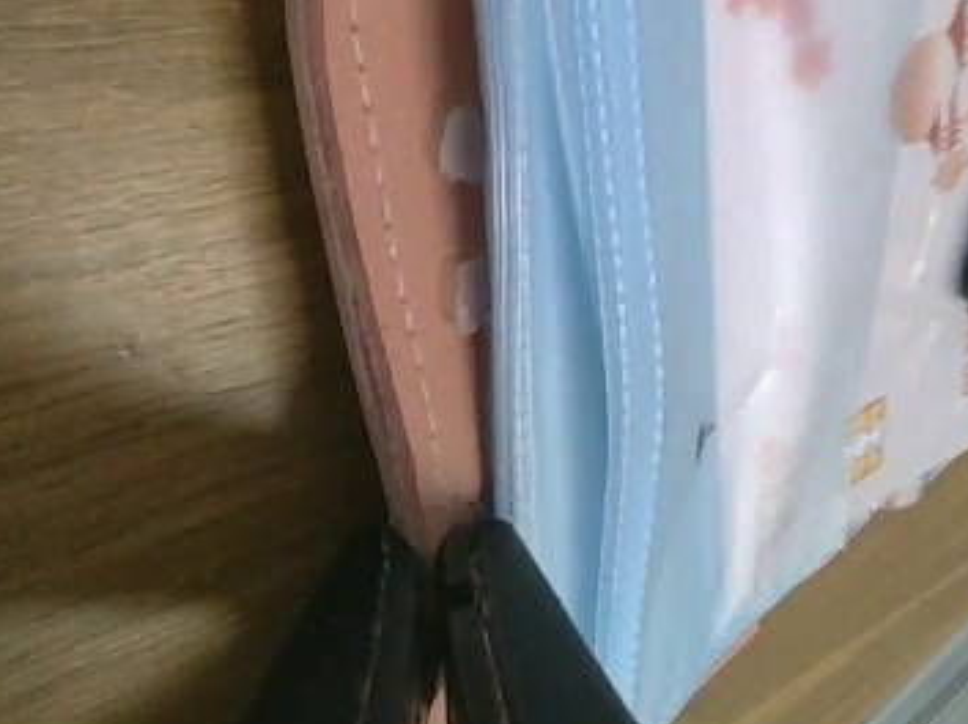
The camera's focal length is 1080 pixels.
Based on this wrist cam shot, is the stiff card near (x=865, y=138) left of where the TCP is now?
no
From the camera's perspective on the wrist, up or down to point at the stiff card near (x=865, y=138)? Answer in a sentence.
It's up.
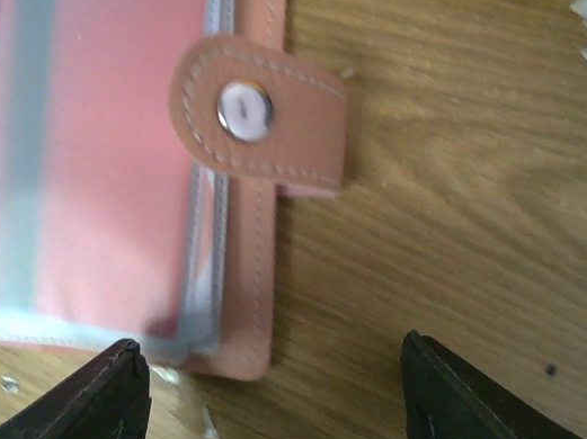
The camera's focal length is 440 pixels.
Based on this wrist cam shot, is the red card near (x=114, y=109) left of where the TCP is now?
yes
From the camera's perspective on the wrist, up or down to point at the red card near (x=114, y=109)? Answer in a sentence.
It's up.
